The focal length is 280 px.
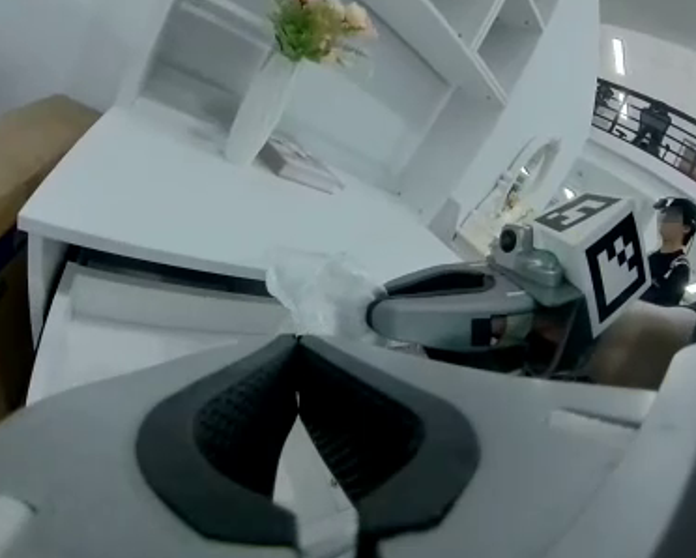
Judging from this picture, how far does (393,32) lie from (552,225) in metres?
0.896

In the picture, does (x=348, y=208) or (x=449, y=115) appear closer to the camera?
(x=348, y=208)

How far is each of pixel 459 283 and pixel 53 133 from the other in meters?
0.649

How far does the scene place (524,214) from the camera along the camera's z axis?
6.715 ft

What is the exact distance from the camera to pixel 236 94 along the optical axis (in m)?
0.622

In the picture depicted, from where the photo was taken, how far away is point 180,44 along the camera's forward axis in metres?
0.457

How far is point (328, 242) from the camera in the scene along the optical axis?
442mm

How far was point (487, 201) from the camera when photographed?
5.466 ft

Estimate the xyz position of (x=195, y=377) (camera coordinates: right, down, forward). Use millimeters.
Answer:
(-40, 29, 72)

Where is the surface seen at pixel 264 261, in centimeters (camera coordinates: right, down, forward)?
(-9.2, -1.8, 30.6)

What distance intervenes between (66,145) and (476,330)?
2.026 feet

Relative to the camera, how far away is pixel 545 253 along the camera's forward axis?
0.614 feet

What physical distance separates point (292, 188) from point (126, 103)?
366mm

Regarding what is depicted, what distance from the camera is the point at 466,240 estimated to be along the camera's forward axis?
1579 millimetres

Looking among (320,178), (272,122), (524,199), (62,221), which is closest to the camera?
(62,221)

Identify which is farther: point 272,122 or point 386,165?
point 386,165

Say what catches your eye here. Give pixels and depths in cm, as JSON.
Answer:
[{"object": "drawer", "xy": [139, 330], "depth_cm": 34.6}]

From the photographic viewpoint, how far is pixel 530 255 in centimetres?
19.4
